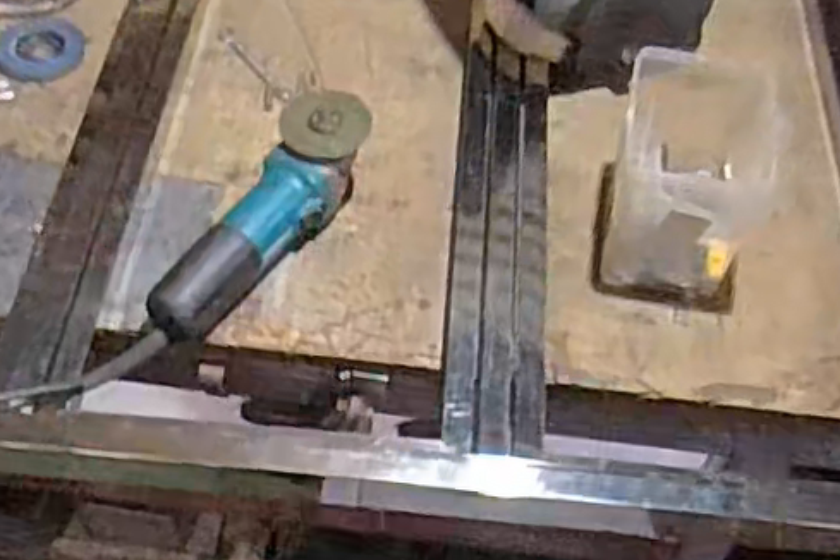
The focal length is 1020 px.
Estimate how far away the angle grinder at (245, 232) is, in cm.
95.0
